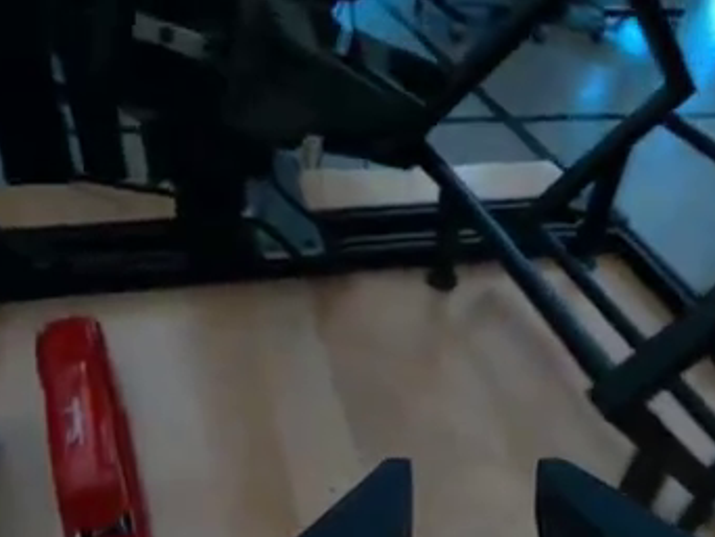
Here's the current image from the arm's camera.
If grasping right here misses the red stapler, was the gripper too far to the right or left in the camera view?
Right
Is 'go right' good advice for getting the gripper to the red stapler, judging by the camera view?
No
